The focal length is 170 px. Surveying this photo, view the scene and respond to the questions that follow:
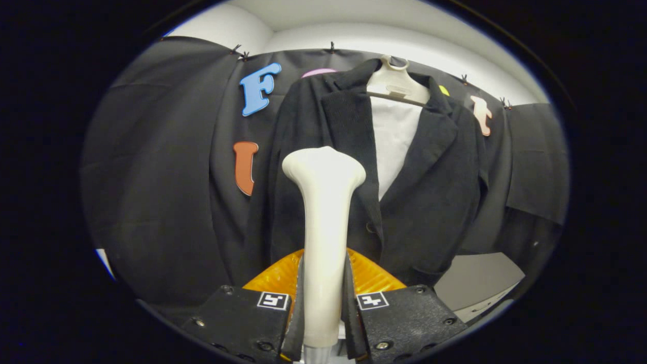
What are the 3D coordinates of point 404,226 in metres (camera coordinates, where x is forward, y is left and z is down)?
(0.221, -0.122, 0.077)

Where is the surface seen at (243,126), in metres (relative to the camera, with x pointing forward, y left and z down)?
(0.724, 0.409, -0.325)

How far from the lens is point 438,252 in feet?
0.69

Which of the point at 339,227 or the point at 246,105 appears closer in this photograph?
the point at 339,227

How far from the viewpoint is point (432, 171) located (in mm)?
216

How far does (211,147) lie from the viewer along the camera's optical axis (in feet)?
2.30

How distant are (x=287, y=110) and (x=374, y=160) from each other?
17.5 cm

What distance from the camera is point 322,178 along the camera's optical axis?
135mm

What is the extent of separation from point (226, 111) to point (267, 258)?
83.9 cm

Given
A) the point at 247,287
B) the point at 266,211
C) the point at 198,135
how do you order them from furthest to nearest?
the point at 198,135, the point at 266,211, the point at 247,287

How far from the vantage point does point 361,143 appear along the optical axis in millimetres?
226

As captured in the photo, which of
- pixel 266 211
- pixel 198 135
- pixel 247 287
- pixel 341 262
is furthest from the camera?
pixel 198 135

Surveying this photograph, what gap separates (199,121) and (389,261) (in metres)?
0.94

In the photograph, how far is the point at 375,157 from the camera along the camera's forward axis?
22.6cm

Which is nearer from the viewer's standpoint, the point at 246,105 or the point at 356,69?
the point at 356,69

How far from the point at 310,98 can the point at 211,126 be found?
0.72 m

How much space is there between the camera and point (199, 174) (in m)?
0.66

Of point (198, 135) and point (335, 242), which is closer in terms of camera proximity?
point (335, 242)

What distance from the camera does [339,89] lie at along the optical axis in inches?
9.22

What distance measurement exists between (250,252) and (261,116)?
2.283 ft

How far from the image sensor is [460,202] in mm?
208

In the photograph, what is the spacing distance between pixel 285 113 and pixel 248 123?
1.951ft

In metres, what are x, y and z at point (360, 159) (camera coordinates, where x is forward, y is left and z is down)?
(0.224, -0.051, -0.036)
